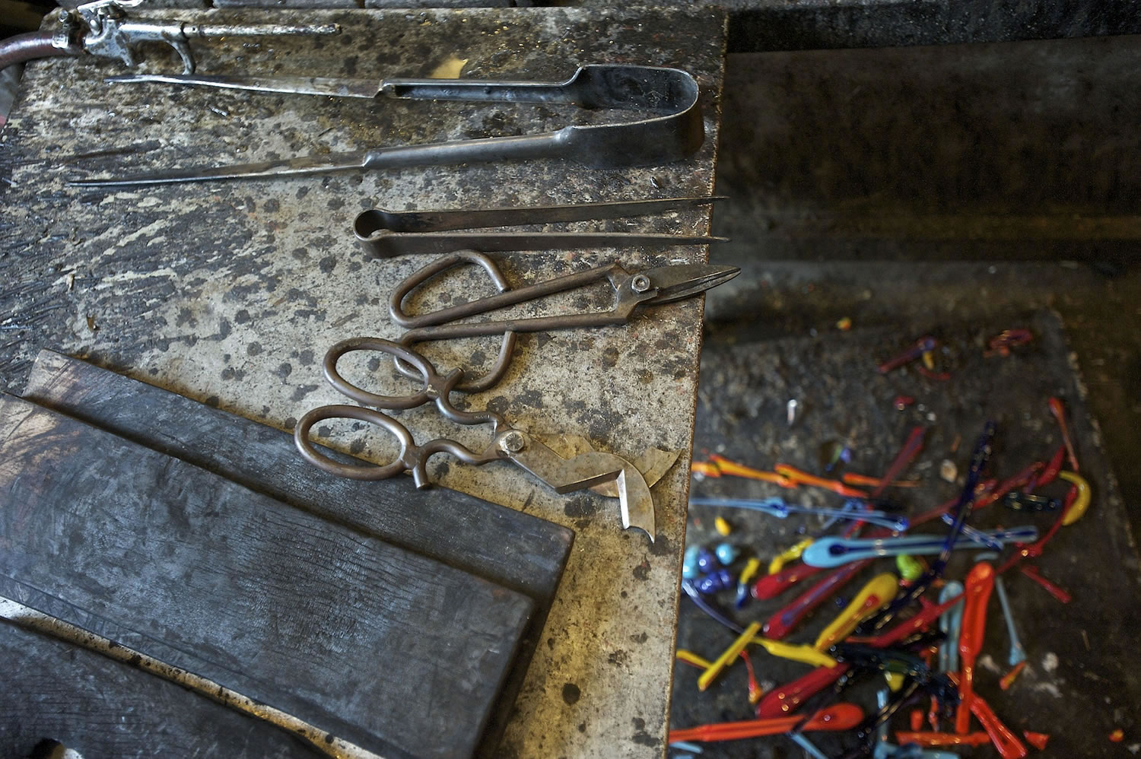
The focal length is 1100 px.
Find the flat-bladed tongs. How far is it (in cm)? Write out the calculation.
Location: (566, 141)
Edges: (68, 182), (698, 109)
Apparent span = sqrt((698 - 68)**2 + (182 - 109)**2) = 634 px
True span ~ 37.9 cm
Distance from the camera = focal length * true span / apparent span = 1100 * 37.9 / 634 = 65.8 cm
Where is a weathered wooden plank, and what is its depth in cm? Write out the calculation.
Location: (310, 487)
Edges: (32, 373), (561, 570)
Apparent span = sqrt((561 - 32)**2 + (570 - 373)**2) = 564 px
True span ~ 29.5 cm
Distance from the camera = focal length * true span / apparent span = 1100 * 29.5 / 564 = 57.5 cm
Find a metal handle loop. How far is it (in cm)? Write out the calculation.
Location: (449, 316)
Edges: (424, 266), (481, 392)
Apparent span = sqrt((481 - 424)**2 + (392 - 266)**2) = 138 px
True span ~ 7.6 cm
Distance from the camera = focal length * true span / apparent span = 1100 * 7.6 / 138 = 60.6 cm
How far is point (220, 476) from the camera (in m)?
0.568
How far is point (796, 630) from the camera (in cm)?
90.6
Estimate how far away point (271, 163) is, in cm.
67.9
